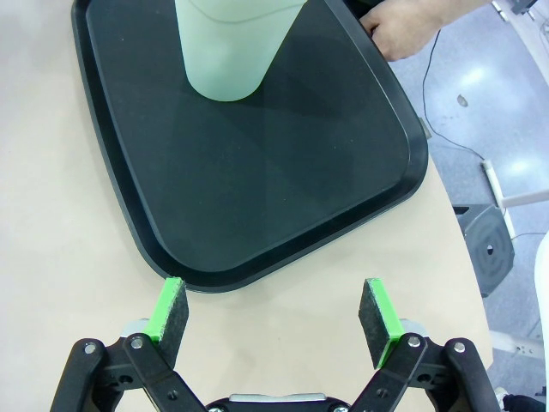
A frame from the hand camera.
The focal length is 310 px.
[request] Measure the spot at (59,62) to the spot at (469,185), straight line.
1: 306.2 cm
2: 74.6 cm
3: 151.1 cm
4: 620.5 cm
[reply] 3
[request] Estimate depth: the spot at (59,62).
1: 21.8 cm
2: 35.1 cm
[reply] 1
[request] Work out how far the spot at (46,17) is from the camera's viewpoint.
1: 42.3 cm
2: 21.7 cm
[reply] 2
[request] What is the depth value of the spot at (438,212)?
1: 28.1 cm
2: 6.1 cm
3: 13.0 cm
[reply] 1
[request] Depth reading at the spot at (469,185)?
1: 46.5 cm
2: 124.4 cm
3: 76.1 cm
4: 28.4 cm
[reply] 2
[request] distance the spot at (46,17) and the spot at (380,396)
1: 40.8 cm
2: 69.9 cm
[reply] 1
